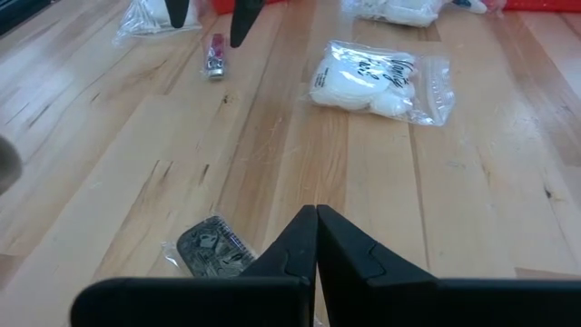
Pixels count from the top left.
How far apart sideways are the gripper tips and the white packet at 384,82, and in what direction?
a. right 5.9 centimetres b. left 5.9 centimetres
a. right 5.9 centimetres
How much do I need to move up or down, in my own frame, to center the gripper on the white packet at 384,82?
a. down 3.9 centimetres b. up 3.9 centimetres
b. up 3.9 centimetres
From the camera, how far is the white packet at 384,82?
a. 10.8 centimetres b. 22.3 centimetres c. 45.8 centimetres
b. 22.3 centimetres
